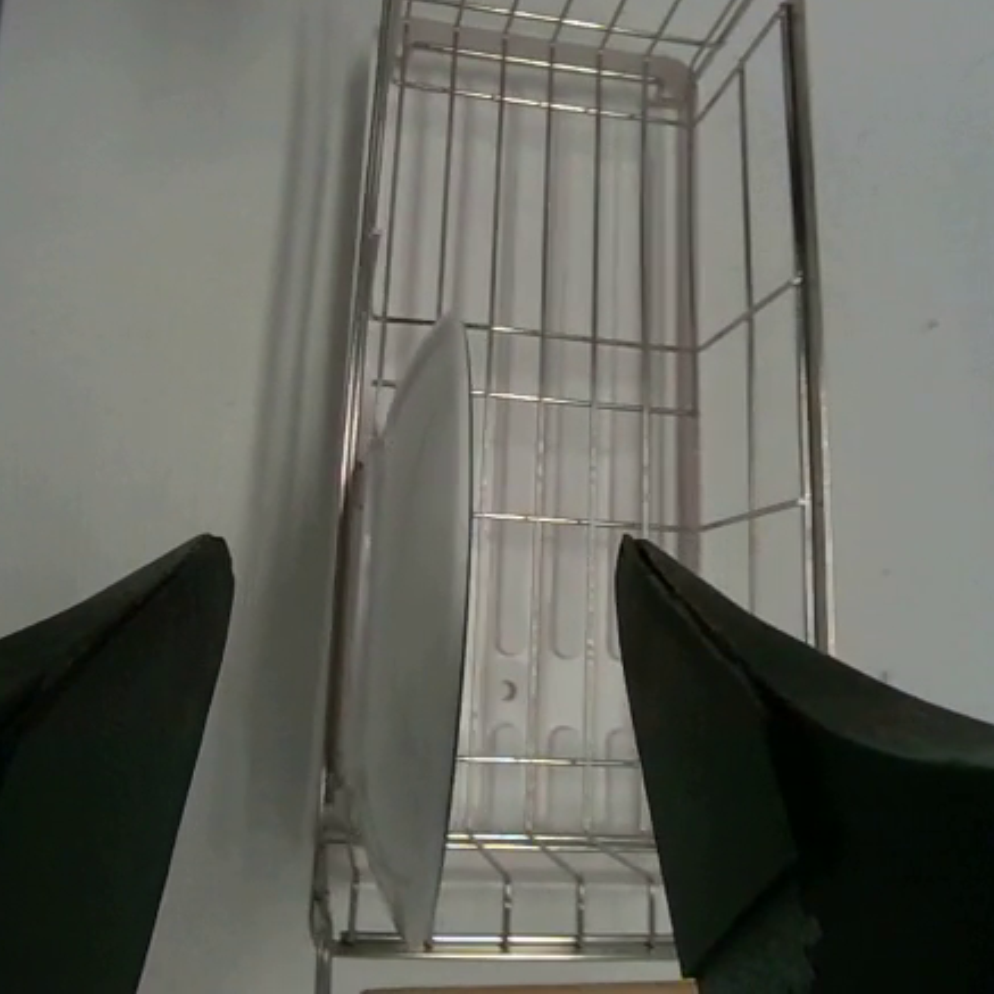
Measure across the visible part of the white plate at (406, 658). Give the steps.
True size ≈ 16.6 cm
Opposite edges: (389, 906), (431, 332)
Size in pixels = √((431 - 389)² + (906 - 332)²) = 576 px
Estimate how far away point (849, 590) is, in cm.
47.5
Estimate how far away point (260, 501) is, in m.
0.435
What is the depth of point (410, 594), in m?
0.228
